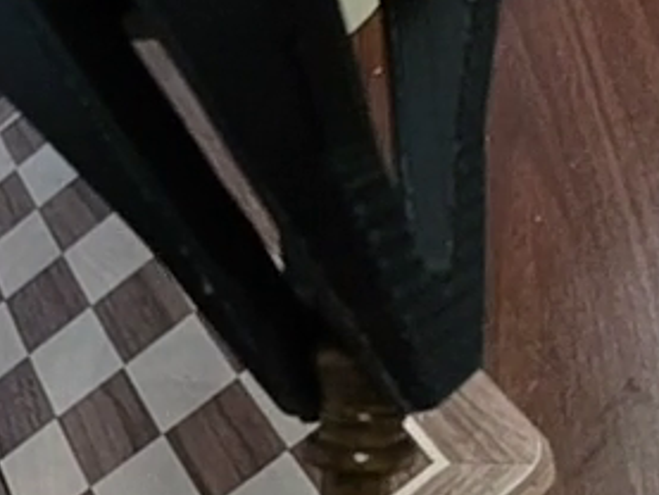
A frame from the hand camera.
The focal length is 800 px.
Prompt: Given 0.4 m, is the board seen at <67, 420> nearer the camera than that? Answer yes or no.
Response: yes

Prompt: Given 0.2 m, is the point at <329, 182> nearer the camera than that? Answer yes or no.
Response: yes

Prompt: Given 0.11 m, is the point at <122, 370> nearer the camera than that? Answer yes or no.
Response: no

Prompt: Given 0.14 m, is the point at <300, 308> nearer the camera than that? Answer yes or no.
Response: yes

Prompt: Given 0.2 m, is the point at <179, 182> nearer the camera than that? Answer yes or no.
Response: yes

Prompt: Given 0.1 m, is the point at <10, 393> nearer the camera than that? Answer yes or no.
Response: no

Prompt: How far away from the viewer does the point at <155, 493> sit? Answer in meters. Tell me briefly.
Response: The range from the camera to the point at <155, 493> is 0.232 m.

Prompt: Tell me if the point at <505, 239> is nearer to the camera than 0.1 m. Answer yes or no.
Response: no

